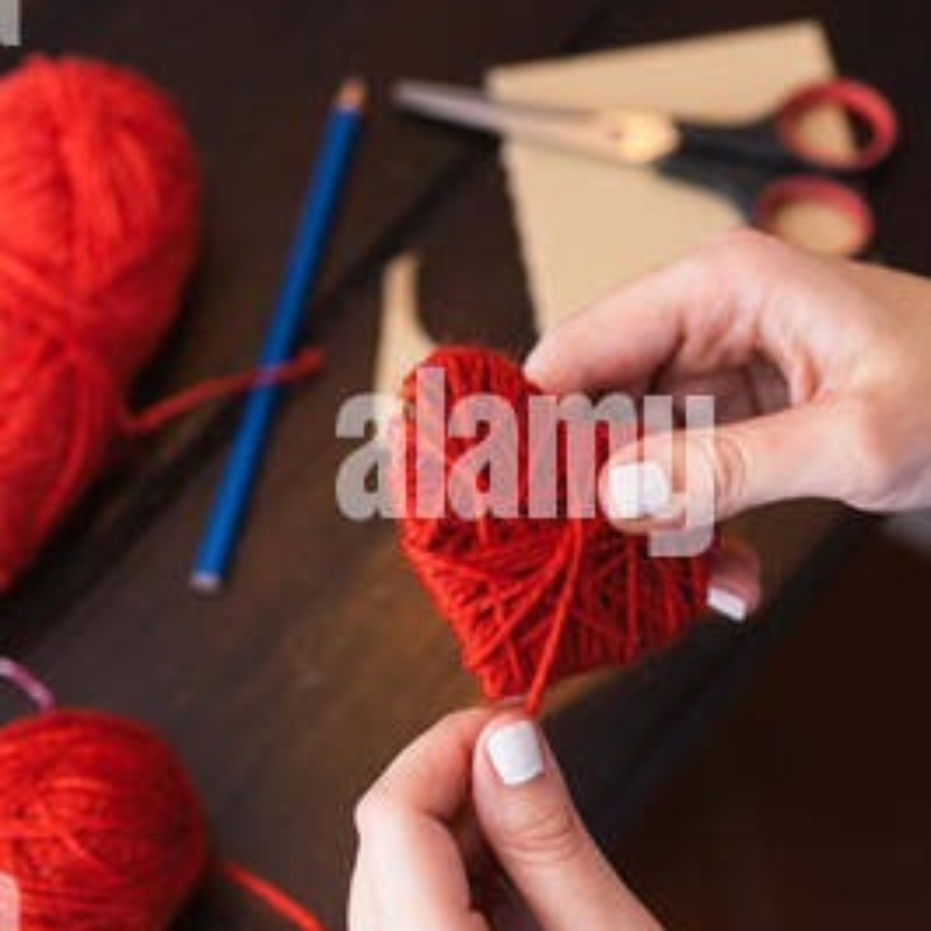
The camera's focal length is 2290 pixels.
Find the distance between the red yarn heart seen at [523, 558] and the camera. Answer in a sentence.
Along the camera's viewing axis, the red yarn heart seen at [523, 558] is 0.559 meters out.

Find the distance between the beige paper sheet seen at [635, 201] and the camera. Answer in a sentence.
Along the camera's viewing axis, the beige paper sheet seen at [635, 201] is 0.699 meters out.

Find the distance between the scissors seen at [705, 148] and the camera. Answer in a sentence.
Along the camera's viewing axis, the scissors seen at [705, 148] is 0.698 meters out.

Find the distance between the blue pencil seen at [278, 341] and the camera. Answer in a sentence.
Along the camera's viewing axis, the blue pencil seen at [278, 341] is 0.674 meters out.

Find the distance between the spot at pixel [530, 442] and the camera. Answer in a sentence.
Along the camera's viewing axis, the spot at pixel [530, 442] is 0.559 meters out.

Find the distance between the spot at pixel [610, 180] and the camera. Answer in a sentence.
Along the camera's viewing axis, the spot at pixel [610, 180] is 0.702 meters out.

